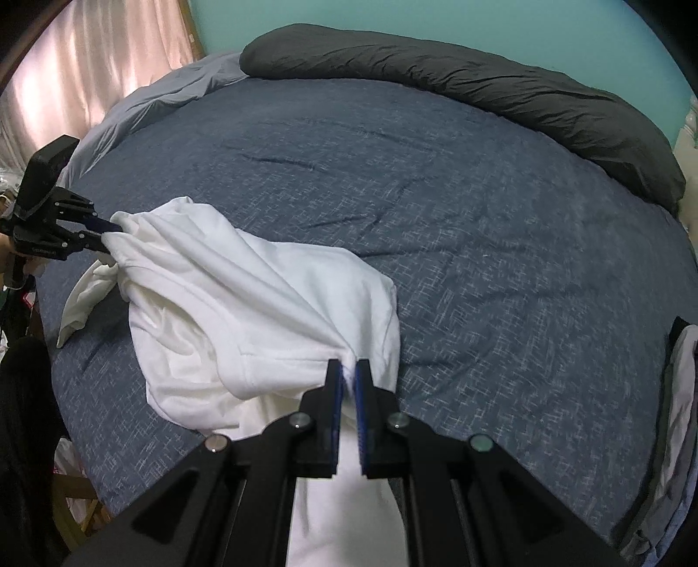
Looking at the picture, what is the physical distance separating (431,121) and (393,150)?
20.3cm

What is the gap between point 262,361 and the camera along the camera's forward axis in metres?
0.149

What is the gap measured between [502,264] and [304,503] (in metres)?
0.317

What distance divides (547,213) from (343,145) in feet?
1.233

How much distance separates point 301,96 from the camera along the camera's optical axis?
2.068 ft

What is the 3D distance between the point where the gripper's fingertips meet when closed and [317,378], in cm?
2.1

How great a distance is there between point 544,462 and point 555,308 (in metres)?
0.174

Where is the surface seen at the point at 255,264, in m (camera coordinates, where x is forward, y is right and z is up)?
(0.183, -0.065, 0.024)

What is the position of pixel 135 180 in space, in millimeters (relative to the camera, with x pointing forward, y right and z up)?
(448, -508, 284)

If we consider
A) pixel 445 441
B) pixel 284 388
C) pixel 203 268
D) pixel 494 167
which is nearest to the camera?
pixel 445 441

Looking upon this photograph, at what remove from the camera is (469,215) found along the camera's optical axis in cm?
32.6

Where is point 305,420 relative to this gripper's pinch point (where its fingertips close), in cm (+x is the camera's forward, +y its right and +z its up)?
(-4.4, -1.5, -0.5)

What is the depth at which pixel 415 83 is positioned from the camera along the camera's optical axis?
0.621 m

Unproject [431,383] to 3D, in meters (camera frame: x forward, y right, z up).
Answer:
(0.220, 0.075, -0.075)

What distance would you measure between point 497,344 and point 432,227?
0.163 metres

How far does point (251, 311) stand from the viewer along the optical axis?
0.163 metres

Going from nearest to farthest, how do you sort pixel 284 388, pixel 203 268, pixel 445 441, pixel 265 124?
pixel 445 441 < pixel 284 388 < pixel 203 268 < pixel 265 124

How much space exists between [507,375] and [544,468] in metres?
0.107

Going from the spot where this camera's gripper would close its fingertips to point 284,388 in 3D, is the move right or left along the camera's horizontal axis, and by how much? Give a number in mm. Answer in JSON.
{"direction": "left", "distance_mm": 37}

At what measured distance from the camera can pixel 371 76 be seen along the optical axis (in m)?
0.666

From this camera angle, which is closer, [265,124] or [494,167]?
[494,167]

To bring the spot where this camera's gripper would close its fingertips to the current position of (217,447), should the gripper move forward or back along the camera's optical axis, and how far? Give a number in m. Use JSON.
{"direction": "back", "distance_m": 0.059}

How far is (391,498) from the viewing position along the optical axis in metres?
0.159

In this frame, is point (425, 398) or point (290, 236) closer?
point (425, 398)

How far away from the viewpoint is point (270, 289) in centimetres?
16.2

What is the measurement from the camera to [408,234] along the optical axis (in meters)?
0.308

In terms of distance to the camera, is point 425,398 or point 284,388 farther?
point 425,398
